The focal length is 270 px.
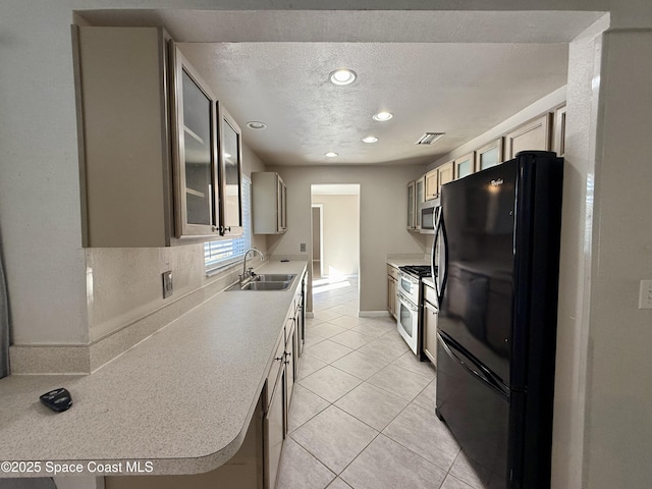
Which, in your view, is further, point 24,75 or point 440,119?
point 440,119

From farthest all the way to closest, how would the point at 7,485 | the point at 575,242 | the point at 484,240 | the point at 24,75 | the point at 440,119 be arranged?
1. the point at 440,119
2. the point at 484,240
3. the point at 575,242
4. the point at 24,75
5. the point at 7,485

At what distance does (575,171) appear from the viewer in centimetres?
117

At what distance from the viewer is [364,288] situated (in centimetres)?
433

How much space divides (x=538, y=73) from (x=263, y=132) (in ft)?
7.16

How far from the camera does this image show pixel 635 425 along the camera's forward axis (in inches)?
44.4

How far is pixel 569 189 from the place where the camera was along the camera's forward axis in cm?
120

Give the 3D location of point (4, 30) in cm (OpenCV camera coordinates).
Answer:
(-112, -74, 94)

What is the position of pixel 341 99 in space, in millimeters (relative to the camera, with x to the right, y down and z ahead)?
(114, -1050, 1963)

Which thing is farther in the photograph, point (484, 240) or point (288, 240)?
point (288, 240)

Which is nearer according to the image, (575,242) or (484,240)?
(575,242)

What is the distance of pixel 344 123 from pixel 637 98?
5.91 feet

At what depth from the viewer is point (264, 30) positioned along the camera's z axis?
1065 mm

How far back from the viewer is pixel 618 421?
1.12m

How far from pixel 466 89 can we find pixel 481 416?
2.02m

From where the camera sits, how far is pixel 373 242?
4309 mm

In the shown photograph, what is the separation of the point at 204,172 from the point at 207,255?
100 centimetres

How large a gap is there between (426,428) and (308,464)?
2.85ft

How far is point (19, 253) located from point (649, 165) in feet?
7.94

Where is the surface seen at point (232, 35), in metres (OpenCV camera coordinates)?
(-0.38, -0.84, 1.09)

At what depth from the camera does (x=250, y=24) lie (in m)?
1.04

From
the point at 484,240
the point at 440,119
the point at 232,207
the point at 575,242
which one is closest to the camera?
the point at 575,242

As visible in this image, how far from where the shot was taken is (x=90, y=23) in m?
1.01
